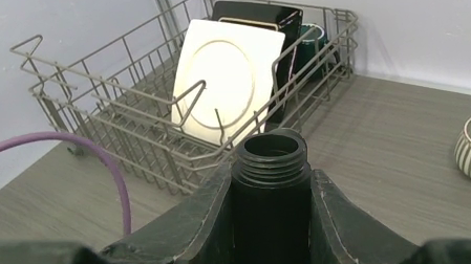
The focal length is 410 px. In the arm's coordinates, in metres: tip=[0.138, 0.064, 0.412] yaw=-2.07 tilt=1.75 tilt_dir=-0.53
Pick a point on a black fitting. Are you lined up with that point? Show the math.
Black fitting: pixel (271, 189)
Spot straight below the gripper: below the image
Offset right in the image ≈ 0.006 m
Offset up in the image ≈ -0.025 m, ignoring height (the point only appears above the landing spot because of the viewpoint)
Image right, in the arm's axes = (cos(yaw), sin(yaw)) = (cos(-2.07), sin(-2.07)) = (-0.479, -0.878)
Image up, in the arm's axes = (-sin(yaw), cos(yaw)) = (0.878, -0.479)
Move = offset right × image right + offset up × image up = 0.006 × (-0.479, -0.878) + (-0.025) × (0.878, -0.479) = (-0.025, 0.007) m
Goal = tip + move = (0.138, 0.064) + (-0.025, 0.007) = (0.113, 0.071) m
Distance to move = √((-0.025)² + 0.007²) = 0.026 m
Lined up (within 0.02 m)? 0.026 ≥ 0.02, so no
